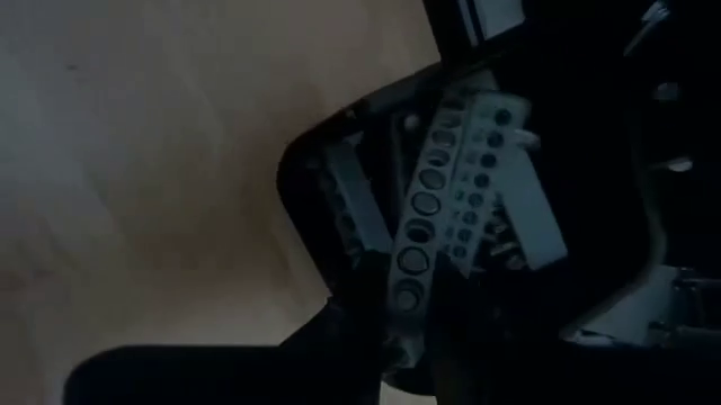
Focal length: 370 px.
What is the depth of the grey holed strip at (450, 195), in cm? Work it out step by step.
Actual size ≈ 7.6 cm
Endpoints: (392, 341), (493, 92)
Size in the image = √((493 - 392)² + (341 - 92)²) = 269 px
Depth = focal length · actual size / size in the image = 370 · 7.6 / 269 = 10.5 cm
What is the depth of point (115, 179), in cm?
11.2
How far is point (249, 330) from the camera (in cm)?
13.4
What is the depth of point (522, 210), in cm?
13.7
